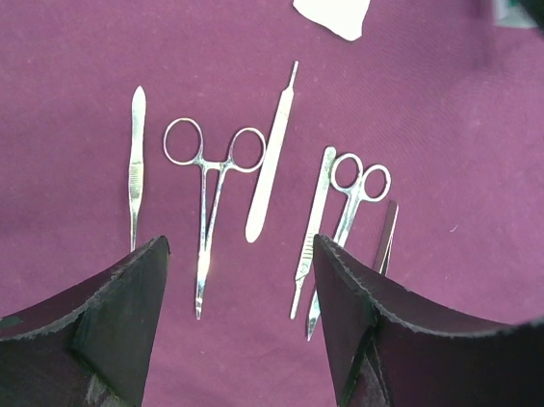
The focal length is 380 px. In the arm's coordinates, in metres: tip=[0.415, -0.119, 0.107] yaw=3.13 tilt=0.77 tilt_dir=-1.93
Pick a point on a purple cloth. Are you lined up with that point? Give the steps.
Purple cloth: at (445, 98)
Going straight down, the gripper lands at: (201, 201)
Gap right in the image ≈ 0.188 m
Gap up in the image ≈ 0.068 m
Image right, in the arm's axes = (cos(yaw), sin(yaw)) = (cos(3.13), sin(3.13)) = (-1.000, 0.012)
Image up, in the arm's axes = (-sin(yaw), cos(yaw)) = (-0.012, -1.000)
Move = gap right × image right + gap up × image up = 0.188 × (-1.000, 0.012) + 0.068 × (-0.012, -1.000) = (-0.189, -0.066) m
Goal = tip + move = (0.415, -0.119) + (-0.189, -0.066) = (0.226, -0.185) m
Distance to move = √((-0.189)² + (-0.066)²) = 0.200 m
Lined up (within 0.02 m)? 0.200 ≥ 0.02, so no
